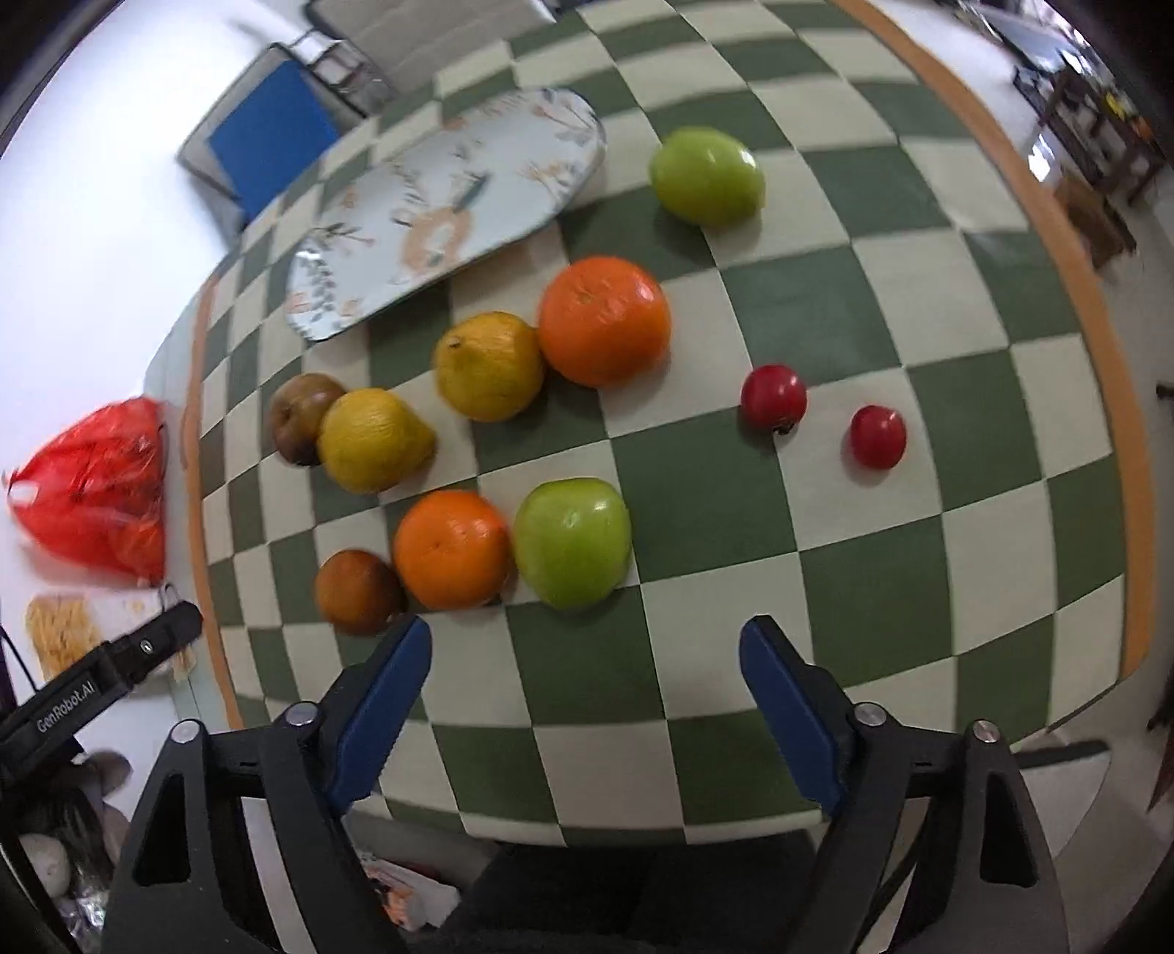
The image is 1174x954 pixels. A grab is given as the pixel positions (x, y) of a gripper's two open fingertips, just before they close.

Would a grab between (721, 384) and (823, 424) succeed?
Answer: Yes

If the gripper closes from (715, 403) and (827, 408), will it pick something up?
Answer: Yes

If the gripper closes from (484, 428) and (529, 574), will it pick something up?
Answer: No

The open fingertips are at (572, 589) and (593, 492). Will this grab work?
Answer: No

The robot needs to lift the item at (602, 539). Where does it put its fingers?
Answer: [[564, 461], [603, 622]]

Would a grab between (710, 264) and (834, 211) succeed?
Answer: No

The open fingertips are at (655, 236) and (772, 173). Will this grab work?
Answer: Yes

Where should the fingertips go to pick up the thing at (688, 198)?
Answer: [[636, 203], [782, 193]]

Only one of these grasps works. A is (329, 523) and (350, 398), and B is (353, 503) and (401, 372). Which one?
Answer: B

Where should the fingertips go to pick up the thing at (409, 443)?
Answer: [[371, 511], [395, 376]]

